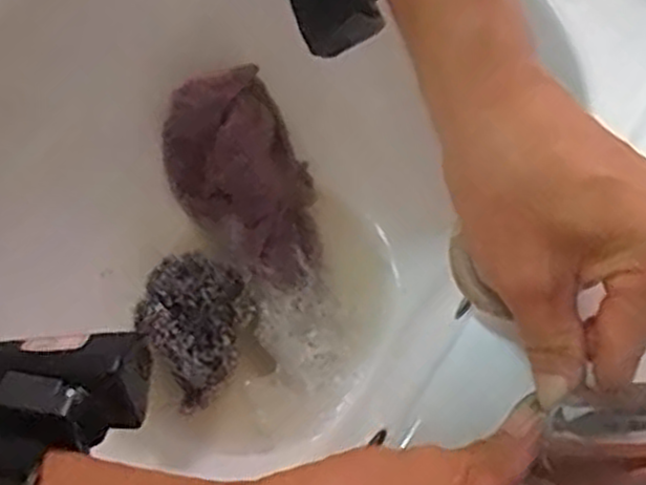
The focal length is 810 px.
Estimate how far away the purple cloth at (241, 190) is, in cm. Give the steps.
Edge pixels: (188, 80), (293, 289)
Actual size ≈ 14.8 cm
Size in the image = √((293 - 188)² + (289 - 80)²) = 234 px
Distance = focal length · actual size / size in the image = 810 · 14.8 / 234 = 51.2 cm
